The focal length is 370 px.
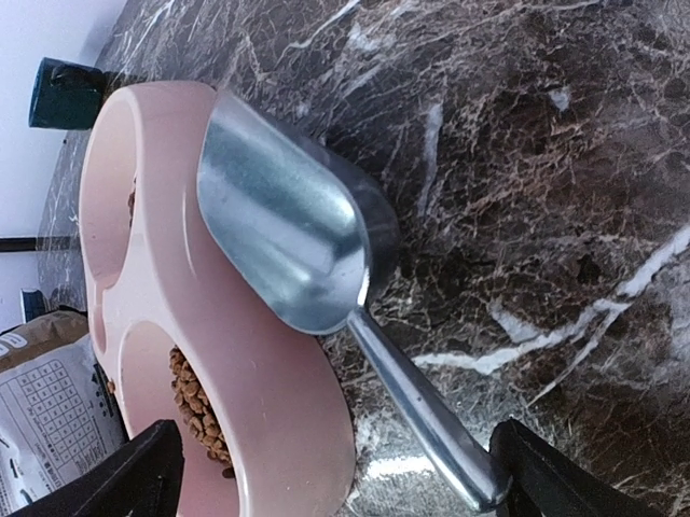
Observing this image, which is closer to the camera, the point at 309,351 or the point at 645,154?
the point at 645,154

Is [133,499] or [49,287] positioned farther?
[49,287]

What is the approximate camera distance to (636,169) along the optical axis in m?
0.08

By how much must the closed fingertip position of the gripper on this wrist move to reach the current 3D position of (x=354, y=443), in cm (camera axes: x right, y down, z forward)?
(0.8, 3.0, 5.8)

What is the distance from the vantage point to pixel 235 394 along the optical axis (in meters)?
0.13

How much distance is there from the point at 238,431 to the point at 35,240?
1011 millimetres

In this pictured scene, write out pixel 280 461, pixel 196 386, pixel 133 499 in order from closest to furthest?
1. pixel 133 499
2. pixel 280 461
3. pixel 196 386

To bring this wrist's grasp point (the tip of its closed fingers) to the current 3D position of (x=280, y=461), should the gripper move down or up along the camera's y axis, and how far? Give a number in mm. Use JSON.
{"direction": "down", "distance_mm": 28}

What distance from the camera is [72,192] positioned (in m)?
0.44

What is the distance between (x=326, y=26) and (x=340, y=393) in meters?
0.17

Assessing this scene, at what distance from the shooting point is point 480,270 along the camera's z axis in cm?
11.7

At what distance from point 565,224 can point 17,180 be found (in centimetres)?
87.4

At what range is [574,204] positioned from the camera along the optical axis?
97 mm

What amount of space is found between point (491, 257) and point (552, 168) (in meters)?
0.04

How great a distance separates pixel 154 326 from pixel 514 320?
171mm

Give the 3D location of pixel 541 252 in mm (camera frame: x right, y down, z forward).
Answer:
(65, -2, 104)

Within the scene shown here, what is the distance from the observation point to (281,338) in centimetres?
15.5

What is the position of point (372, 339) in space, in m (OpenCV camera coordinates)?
(0.010, 0.022, 0.098)

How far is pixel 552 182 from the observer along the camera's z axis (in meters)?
0.10

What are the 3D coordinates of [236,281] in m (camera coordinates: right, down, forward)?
(-0.045, 0.010, 0.166)

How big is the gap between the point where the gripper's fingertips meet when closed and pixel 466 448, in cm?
3.6

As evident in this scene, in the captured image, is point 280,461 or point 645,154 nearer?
point 645,154

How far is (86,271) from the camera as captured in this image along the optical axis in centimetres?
23.0

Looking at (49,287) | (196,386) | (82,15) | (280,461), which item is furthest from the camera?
(49,287)

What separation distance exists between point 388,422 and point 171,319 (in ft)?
0.33

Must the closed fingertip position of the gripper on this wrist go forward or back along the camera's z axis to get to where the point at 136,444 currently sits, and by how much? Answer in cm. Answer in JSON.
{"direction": "back", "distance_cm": 1.9}

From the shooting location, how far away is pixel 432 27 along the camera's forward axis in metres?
0.12
